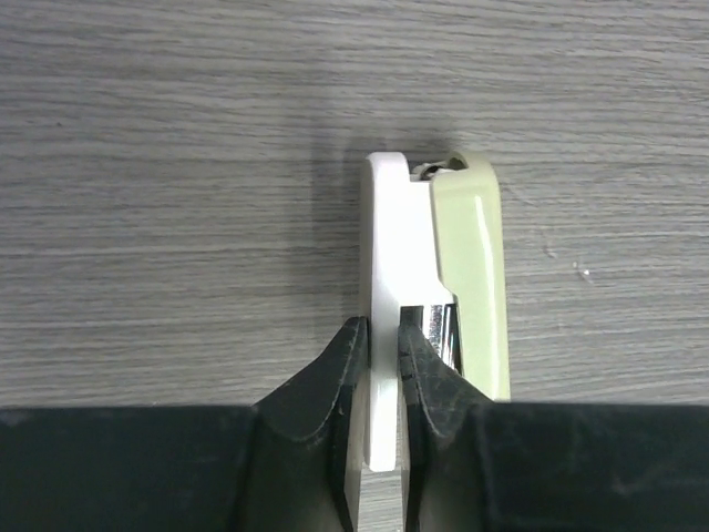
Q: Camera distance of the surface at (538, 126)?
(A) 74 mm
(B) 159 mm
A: (B) 159 mm
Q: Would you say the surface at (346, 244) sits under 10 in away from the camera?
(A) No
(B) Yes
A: (B) Yes
